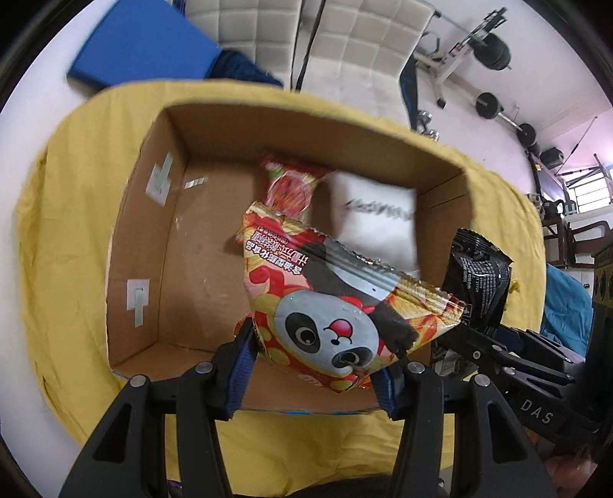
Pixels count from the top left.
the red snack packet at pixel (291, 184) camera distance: 0.248 m.
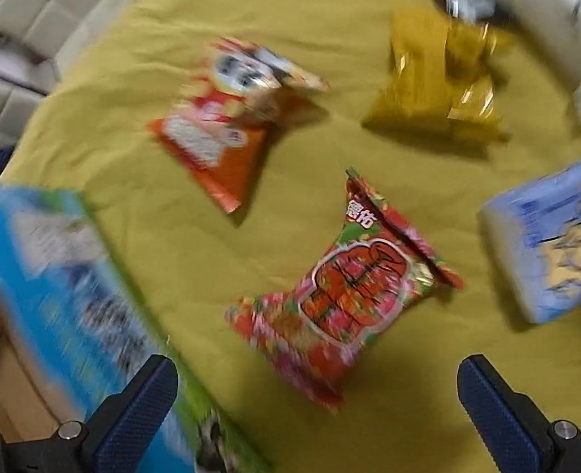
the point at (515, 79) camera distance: 0.157 m.
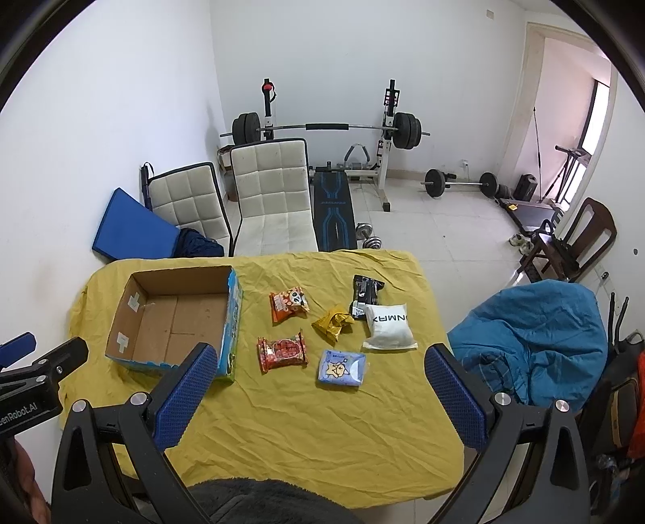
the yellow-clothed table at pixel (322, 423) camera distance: 0.446 m.
